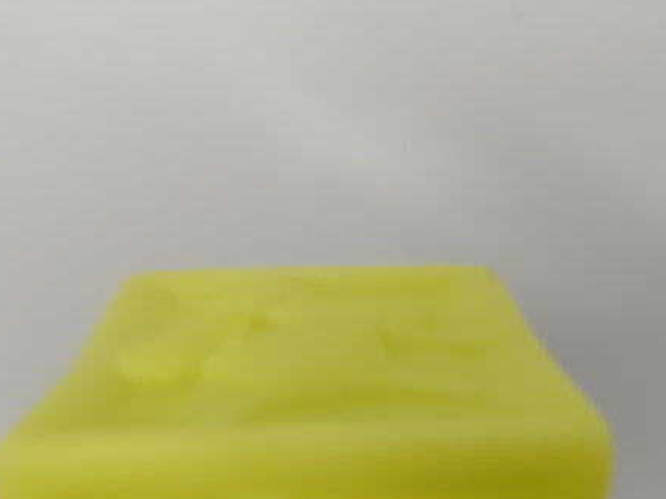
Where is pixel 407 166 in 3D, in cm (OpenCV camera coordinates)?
(2.4, -2.7, 25.2)

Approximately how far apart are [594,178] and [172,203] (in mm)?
137

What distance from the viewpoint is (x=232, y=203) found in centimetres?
25.6

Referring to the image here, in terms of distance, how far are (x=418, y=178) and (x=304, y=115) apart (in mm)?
42

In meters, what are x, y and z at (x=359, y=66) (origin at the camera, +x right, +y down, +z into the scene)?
(0.008, -0.057, 0.245)

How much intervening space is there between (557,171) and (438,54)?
54mm

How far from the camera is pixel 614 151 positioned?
24.9cm

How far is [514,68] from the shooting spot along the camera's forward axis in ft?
0.80

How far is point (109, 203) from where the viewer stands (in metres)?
0.26

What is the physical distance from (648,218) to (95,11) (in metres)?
0.19

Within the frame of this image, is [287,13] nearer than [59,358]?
Yes

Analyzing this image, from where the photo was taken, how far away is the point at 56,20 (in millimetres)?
242

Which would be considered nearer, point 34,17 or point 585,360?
point 34,17

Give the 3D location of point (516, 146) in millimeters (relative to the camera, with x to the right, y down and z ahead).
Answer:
(59, -33, 250)

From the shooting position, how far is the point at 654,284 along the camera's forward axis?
0.26 m

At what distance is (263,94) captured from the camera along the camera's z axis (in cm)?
24.8

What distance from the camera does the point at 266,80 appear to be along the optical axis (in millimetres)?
247

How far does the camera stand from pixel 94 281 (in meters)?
0.26

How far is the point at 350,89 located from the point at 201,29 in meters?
0.05
